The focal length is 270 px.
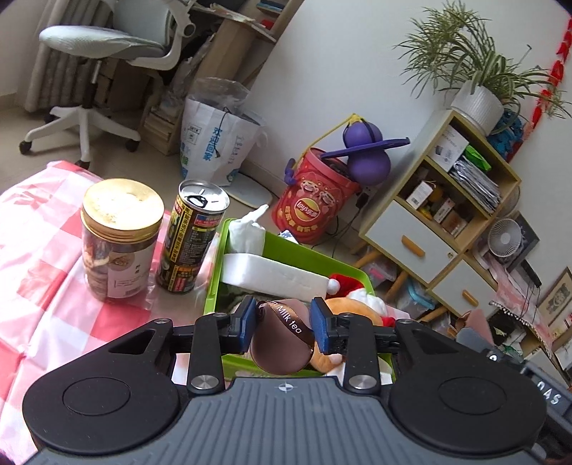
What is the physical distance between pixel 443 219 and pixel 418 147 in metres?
0.333

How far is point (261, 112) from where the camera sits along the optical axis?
1189mm

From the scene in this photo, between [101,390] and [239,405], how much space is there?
0.118ft

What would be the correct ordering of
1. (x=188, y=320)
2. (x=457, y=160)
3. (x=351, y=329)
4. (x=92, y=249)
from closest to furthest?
(x=351, y=329), (x=92, y=249), (x=188, y=320), (x=457, y=160)

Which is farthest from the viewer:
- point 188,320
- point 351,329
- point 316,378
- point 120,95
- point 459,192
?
point 120,95

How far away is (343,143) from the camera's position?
1029 mm

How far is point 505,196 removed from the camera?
0.754 m

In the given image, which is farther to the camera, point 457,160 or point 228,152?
point 228,152

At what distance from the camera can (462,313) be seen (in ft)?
3.291

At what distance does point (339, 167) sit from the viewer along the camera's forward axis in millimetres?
1003

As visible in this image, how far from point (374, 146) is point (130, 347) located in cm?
91.7

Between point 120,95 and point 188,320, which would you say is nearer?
point 188,320

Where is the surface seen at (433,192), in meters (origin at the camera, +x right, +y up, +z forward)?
(0.616, 0.206, 0.976)

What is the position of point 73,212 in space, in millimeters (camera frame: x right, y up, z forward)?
(-296, 42, 286)

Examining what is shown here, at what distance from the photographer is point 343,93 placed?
40.12 inches

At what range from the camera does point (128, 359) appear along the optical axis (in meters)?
0.063

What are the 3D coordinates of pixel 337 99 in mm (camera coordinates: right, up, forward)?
(230, 625, 1043)

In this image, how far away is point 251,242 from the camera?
319 mm

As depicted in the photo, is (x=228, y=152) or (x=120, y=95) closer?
(x=228, y=152)

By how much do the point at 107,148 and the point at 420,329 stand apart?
4.132ft

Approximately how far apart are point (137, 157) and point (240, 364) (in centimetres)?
109.8

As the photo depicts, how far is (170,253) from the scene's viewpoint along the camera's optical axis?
0.865ft

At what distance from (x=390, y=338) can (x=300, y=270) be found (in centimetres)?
17.2
